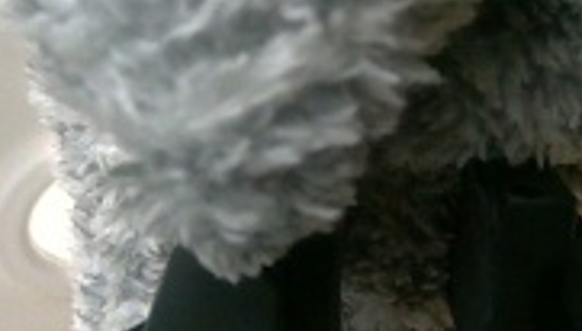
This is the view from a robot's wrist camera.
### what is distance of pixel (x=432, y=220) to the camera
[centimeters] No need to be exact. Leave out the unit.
9

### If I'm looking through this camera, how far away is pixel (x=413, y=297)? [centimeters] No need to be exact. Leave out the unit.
10

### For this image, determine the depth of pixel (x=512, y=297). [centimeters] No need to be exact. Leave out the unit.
8

